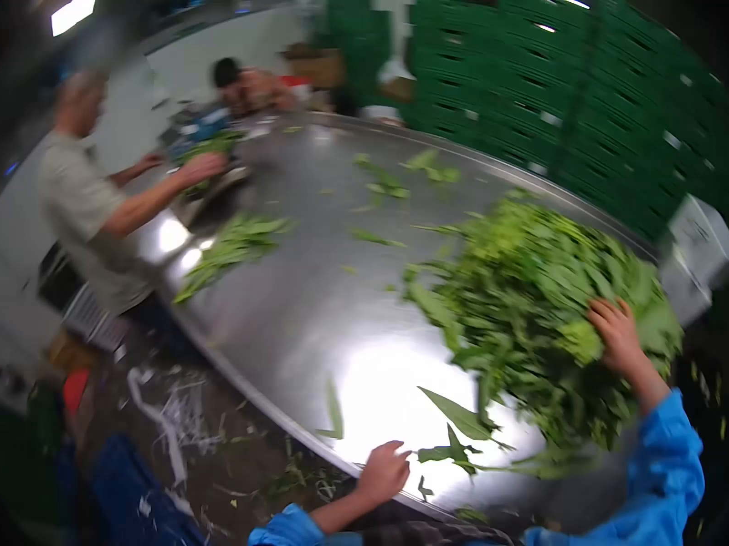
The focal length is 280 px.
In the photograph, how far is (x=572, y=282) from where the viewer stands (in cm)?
41.1

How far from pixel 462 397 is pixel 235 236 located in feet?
2.59

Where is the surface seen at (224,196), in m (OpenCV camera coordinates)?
(-0.526, -0.291, 0.935)

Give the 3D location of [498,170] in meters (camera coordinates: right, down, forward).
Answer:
(0.499, -0.385, 0.910)

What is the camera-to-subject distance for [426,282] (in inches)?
26.59

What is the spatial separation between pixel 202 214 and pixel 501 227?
1.00 m

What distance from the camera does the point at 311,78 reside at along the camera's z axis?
6.717 feet

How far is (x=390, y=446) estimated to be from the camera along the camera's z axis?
45.0 cm

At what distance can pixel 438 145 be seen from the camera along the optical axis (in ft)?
3.37

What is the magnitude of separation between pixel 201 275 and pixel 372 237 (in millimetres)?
520

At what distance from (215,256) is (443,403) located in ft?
2.49

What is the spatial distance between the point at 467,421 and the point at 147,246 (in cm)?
191.5

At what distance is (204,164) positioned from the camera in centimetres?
71.3

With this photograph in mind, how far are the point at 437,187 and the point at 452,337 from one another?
0.53 meters

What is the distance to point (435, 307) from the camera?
63.7 centimetres

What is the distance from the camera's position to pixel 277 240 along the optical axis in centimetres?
79.6

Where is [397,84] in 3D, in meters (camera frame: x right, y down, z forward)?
(0.317, -1.796, 2.217)

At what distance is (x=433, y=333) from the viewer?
0.62m
